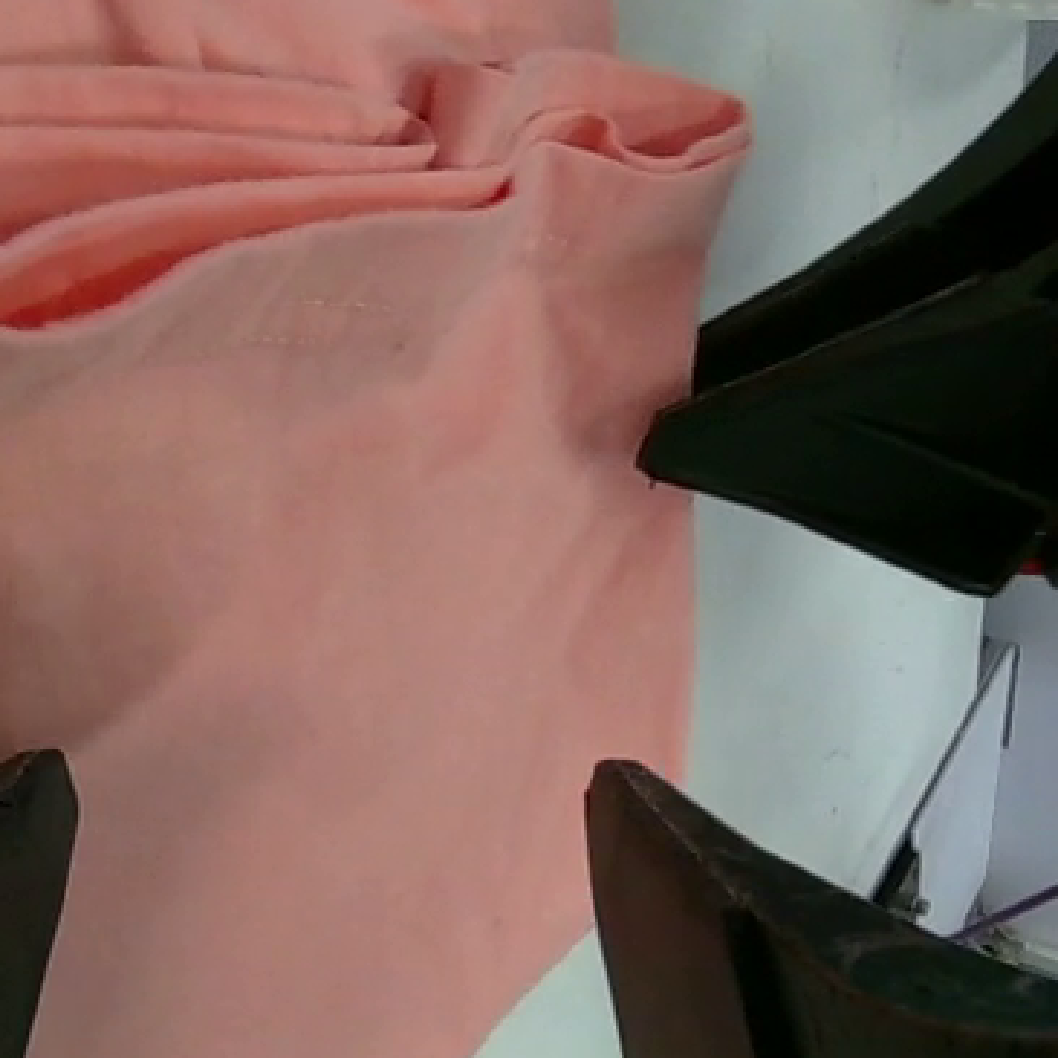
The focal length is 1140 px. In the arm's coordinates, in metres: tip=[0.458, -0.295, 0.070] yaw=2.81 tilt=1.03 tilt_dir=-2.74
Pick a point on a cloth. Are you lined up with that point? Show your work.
Cloth: at (134, 362)
Where the gripper would land if lowered vertically: (155, 728)
Gap right in the picture ≈ -0.005 m
Gap up in the picture ≈ 0.054 m
Picture right, in the arm's axes = (cos(yaw), sin(yaw)) = (cos(2.81), sin(2.81)) = (-0.946, 0.326)
Picture up, in the arm's axes = (-sin(yaw), cos(yaw)) = (-0.326, -0.946)
Move = gap right × picture right + gap up × picture up = -0.005 × (-0.946, 0.326) + 0.054 × (-0.326, -0.946) = (-0.013, -0.053) m
Target = tip + move = (0.458, -0.295) + (-0.013, -0.053) = (0.445, -0.348) m
Distance to move = √((-0.013)² + (-0.053)²) = 0.055 m
Lined up (within 0.02 m)? 0.055 ≥ 0.02, so no
